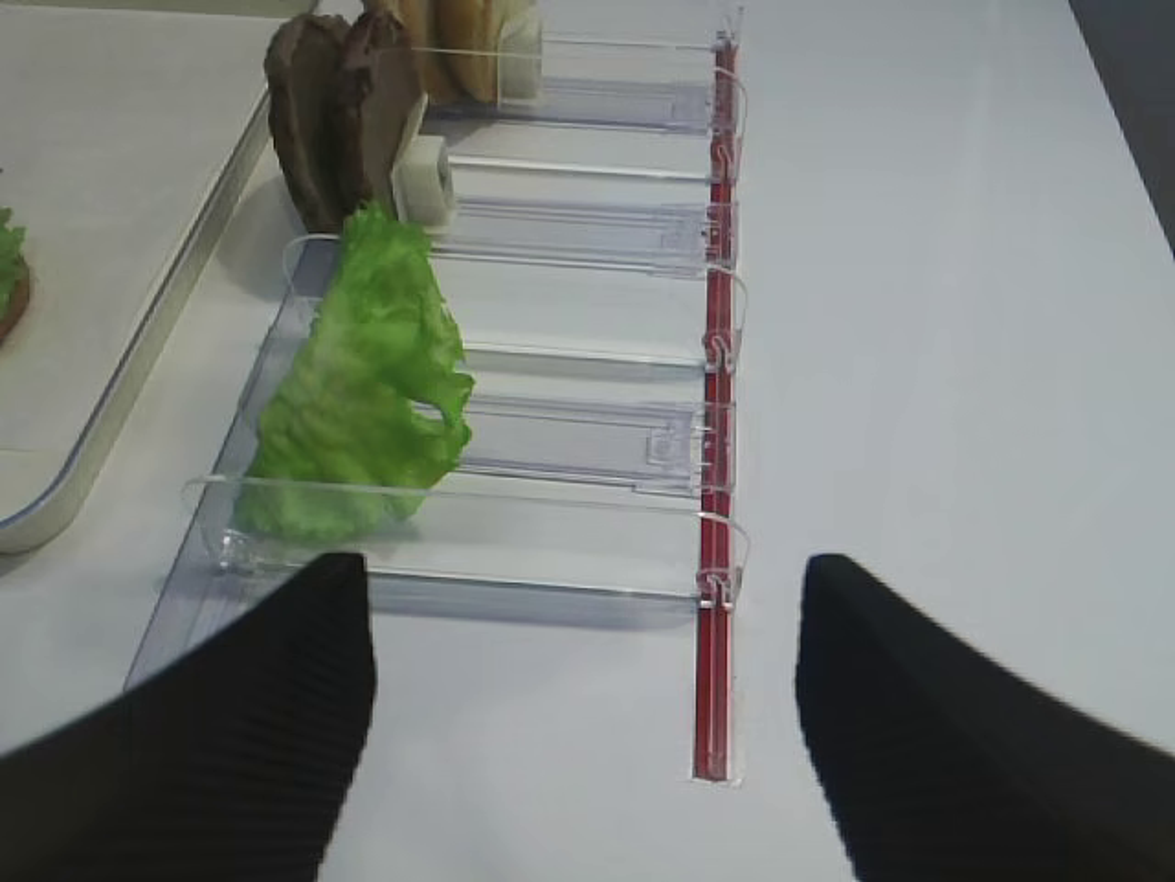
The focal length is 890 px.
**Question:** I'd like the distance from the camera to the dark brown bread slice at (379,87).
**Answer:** 34.4 cm

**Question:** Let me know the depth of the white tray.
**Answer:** 44.4 cm

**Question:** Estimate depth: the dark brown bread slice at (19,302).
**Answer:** 37.1 cm

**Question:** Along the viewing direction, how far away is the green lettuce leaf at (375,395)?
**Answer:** 28.5 cm

